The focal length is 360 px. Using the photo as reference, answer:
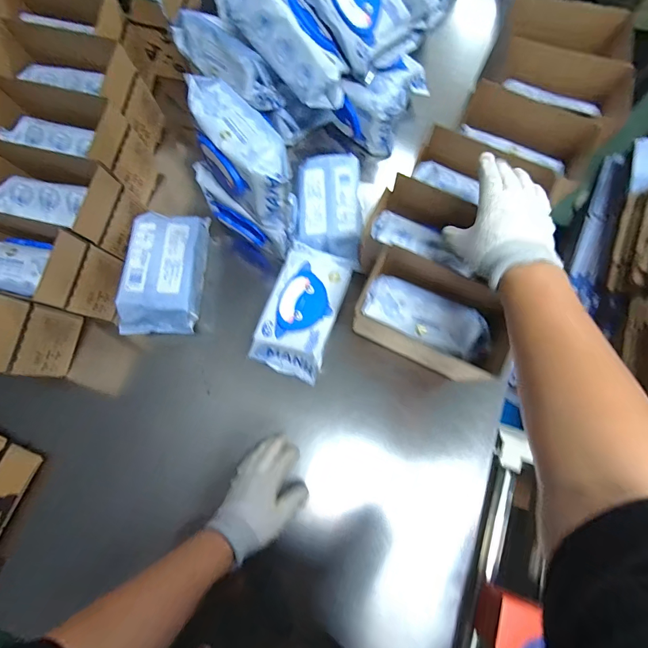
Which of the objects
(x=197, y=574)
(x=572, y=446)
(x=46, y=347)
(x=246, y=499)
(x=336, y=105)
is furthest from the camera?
(x=336, y=105)

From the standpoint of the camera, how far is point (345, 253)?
23.21 inches

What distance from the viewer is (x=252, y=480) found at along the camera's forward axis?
47.6 centimetres

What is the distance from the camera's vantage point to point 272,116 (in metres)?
0.636

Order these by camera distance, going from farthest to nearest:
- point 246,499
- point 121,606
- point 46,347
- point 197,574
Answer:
point 46,347
point 246,499
point 197,574
point 121,606

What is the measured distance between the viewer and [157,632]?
347 millimetres

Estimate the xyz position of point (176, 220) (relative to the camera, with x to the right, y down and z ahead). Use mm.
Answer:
(-229, -161, 563)

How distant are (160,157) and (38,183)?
23.9 centimetres

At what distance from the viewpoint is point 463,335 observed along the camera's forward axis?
1.616ft

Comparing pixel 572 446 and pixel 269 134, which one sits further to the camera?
pixel 269 134

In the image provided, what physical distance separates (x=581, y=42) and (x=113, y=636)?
1028 mm

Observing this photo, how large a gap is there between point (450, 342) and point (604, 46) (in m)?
0.571

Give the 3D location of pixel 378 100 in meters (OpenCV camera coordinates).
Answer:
(0.095, -0.383, 0.621)

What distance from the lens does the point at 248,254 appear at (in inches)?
27.88

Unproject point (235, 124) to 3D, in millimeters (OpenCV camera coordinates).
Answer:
(-115, -260, 471)

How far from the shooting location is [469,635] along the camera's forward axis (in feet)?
1.658

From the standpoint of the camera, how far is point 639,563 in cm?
19.5

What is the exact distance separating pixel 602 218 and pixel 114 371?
1.027 metres

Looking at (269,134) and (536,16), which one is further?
(536,16)

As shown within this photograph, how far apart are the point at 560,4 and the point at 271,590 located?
1.027 m

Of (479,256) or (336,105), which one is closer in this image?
(479,256)

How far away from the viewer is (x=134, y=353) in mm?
708

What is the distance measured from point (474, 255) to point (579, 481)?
0.230m
